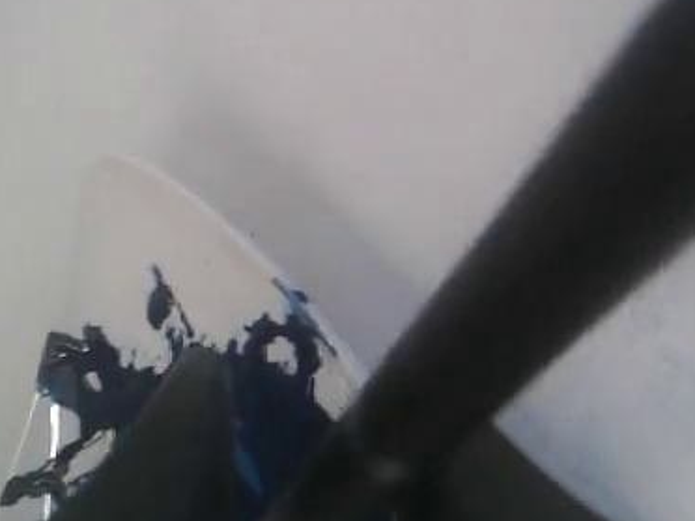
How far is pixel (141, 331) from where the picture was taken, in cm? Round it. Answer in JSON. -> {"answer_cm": 31}
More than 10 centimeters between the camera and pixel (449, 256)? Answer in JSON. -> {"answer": true}
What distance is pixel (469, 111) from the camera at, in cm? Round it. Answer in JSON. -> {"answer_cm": 20}
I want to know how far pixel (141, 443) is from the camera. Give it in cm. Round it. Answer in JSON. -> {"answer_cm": 9}
